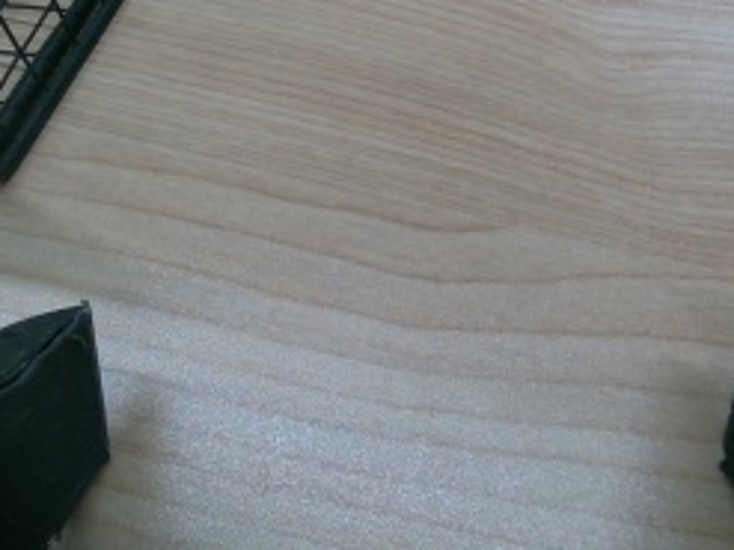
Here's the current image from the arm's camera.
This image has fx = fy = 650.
Is point (289,141) more than 79 millimeters from where the picture was taken? Write 1 for yes and 0 for no. -> 1
Between point (150,69) and point (726,275), which is further from where the shot was taken? -> Point (150,69).
quick q: point (87,153) under 200 millimeters from the cam? Write 1 for yes and 0 for no. -> 1
What's the distance from my viewpoint to point (361,167)? -> 119 millimeters.
